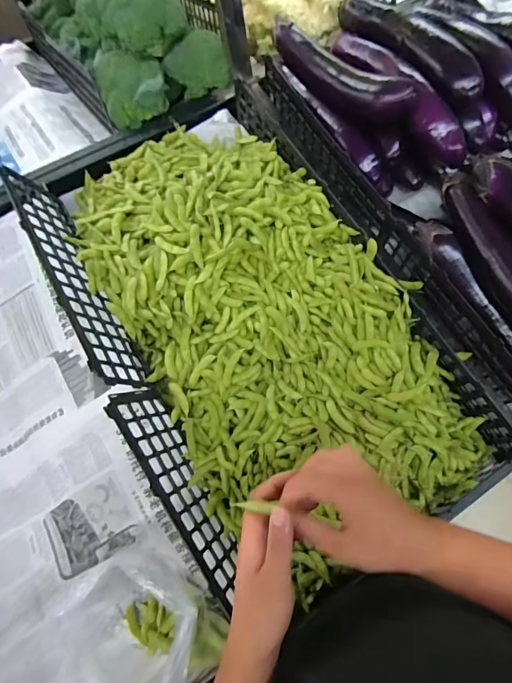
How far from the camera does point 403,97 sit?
0.55 m

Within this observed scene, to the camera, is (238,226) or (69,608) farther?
(238,226)

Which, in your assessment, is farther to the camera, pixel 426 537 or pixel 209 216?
pixel 209 216

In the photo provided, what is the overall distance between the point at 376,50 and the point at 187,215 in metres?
0.42

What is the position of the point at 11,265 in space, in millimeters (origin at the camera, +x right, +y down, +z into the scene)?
(-384, -118, 689)

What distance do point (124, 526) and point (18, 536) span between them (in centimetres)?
15.7

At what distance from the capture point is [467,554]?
288mm

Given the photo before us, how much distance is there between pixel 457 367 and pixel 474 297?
0.10 metres

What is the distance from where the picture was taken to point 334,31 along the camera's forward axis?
760mm

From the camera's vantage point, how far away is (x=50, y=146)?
0.84 m

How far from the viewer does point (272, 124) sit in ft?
2.14

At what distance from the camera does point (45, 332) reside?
62.5cm

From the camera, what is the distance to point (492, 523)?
119.2 centimetres

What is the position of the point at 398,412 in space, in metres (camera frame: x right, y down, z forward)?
(0.197, 0.097, 0.494)

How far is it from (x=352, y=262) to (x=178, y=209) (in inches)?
10.21

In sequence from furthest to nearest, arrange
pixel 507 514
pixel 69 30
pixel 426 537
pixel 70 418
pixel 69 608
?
1. pixel 507 514
2. pixel 69 30
3. pixel 70 418
4. pixel 69 608
5. pixel 426 537

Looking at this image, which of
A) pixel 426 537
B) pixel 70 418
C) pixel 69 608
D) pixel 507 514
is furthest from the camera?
pixel 507 514

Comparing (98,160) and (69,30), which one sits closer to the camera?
(98,160)

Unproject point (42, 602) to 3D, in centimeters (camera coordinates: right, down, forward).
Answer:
(-27.8, 35.1, 53.3)

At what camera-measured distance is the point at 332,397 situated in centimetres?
51.5

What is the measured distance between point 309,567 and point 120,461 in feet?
0.96

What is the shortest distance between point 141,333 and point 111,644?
1.384 feet

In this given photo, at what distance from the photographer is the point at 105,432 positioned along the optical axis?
1.853 ft
